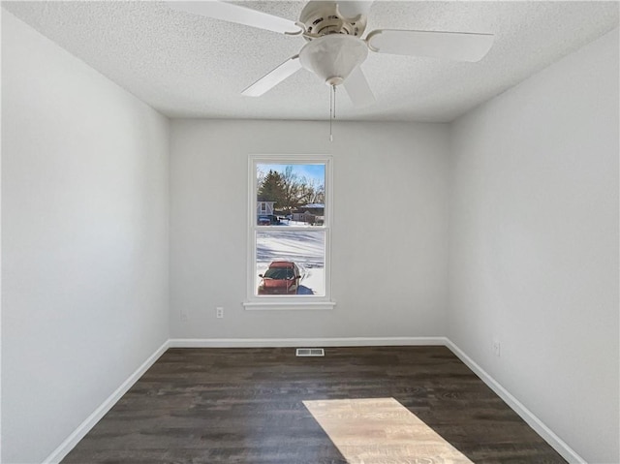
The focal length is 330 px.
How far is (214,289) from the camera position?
350 cm

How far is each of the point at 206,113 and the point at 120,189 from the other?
1159mm

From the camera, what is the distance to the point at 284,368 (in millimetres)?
3025

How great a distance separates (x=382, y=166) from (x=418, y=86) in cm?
108

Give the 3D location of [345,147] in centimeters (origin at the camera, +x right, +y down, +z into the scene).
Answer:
(38, -90, 349)

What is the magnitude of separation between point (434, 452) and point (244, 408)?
1312 millimetres

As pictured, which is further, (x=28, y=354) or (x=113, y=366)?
(x=113, y=366)

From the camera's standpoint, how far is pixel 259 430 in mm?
2170

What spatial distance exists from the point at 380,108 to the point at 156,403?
309 cm

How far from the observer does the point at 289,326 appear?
11.7ft

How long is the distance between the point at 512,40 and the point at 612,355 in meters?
1.76

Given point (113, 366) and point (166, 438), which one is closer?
point (166, 438)

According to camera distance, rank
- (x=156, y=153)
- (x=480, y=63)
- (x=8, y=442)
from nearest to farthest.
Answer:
(x=8, y=442)
(x=480, y=63)
(x=156, y=153)

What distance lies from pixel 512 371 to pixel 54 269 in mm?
3159

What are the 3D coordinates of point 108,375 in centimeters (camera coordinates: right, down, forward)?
(-149, 106, 243)

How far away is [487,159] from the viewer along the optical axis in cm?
280

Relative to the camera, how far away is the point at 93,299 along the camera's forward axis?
2230 millimetres

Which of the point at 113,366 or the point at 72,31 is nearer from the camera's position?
the point at 72,31

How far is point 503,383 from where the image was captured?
2.57 m

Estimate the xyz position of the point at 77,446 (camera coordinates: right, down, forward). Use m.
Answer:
(-1.45, 1.33, 2.03)

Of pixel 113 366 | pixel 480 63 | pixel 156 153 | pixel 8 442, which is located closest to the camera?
pixel 8 442

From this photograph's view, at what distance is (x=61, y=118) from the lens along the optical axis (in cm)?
192

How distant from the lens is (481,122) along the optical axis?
2.88 meters
